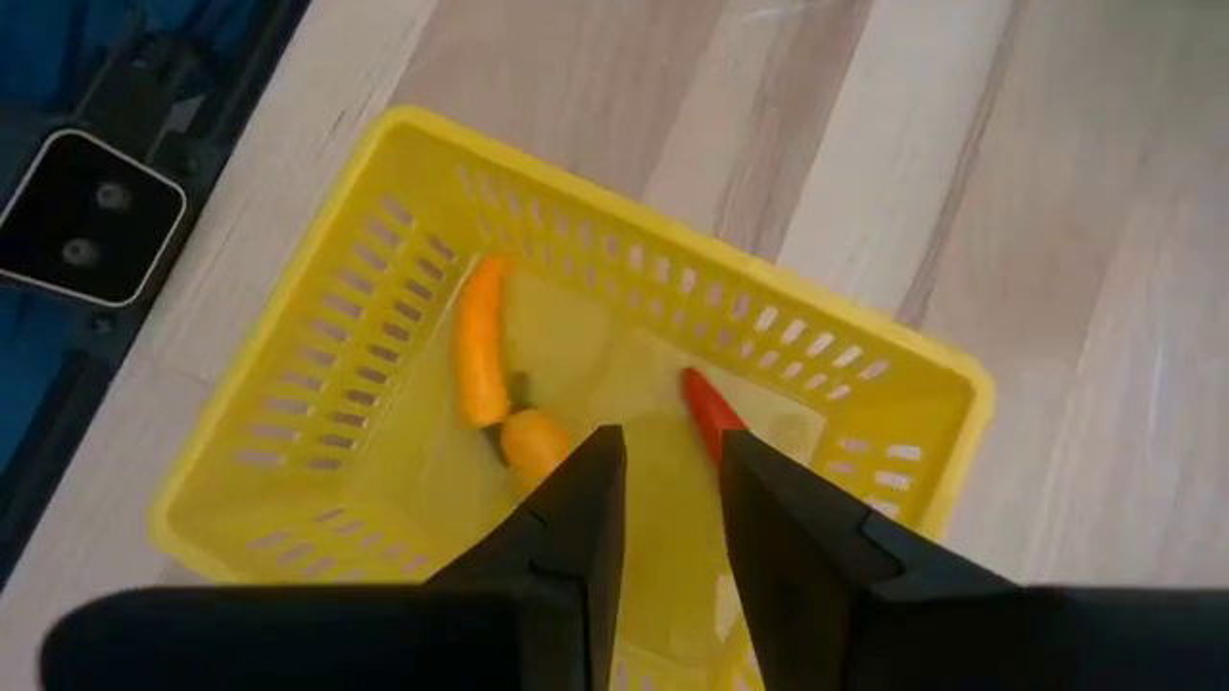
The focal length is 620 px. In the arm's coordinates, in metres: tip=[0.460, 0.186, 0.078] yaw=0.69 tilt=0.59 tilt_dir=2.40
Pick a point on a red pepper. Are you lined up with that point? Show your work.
Red pepper: pixel (715, 415)
Going straight down, the gripper lands at: (676, 468)
Gap right in the image: about 0.011 m
Gap up in the image: about 0.015 m
Image right, in the arm's axes = (cos(yaw), sin(yaw)) = (cos(0.69), sin(0.69)) = (0.771, 0.637)
Image up, in the arm's axes = (-sin(yaw), cos(yaw)) = (-0.637, 0.771)
Move = gap right * image right + gap up * image up = 0.011 * (0.771, 0.637) + 0.015 * (-0.637, 0.771) = (-0.001, 0.019) m
New position = tip + move = (0.460, 0.186) + (-0.001, 0.019) = (0.459, 0.205) m
Distance to move = sqrt((-0.001)^2 + 0.019^2) = 0.019 m
Lined up (within 0.02 m)? 0.019 < 0.02, so yes
